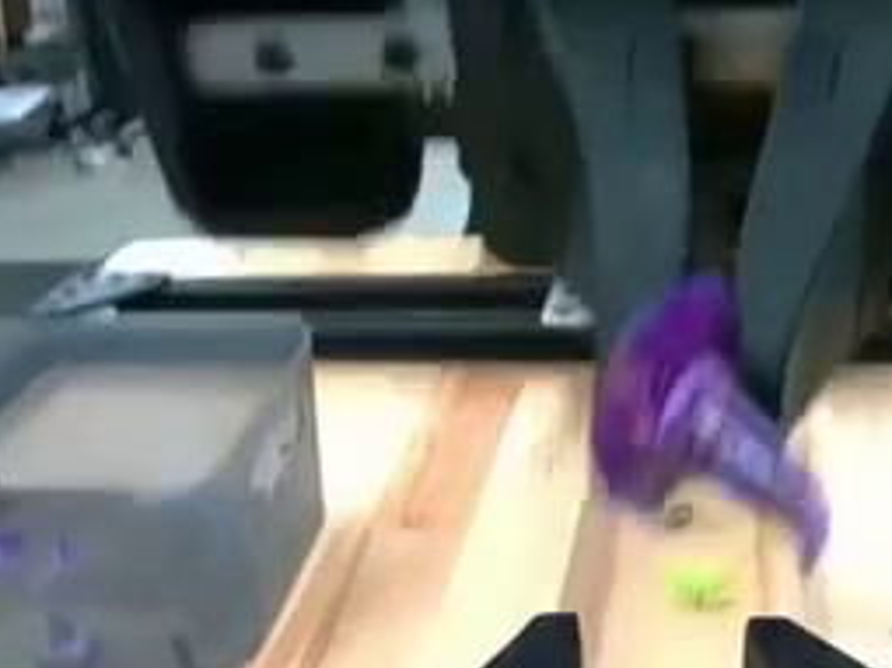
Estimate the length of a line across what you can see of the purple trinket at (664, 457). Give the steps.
True size ≈ 1.5 cm
Edges: (604, 485), (766, 411)
Apparent size = √((766 − 604)² + (485 − 411)²) = 178 px
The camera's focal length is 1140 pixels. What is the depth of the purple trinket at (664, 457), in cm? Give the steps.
Distance from the camera = focal length × true size / apparent size = 1140 × 1.5 / 178 = 9.6 cm
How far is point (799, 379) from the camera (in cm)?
10.4
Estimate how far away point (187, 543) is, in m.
0.365
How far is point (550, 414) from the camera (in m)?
0.541
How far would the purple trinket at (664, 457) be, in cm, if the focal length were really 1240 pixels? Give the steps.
Distance from the camera = focal length × true size / apparent size = 1240 × 1.5 / 178 = 10.4 cm
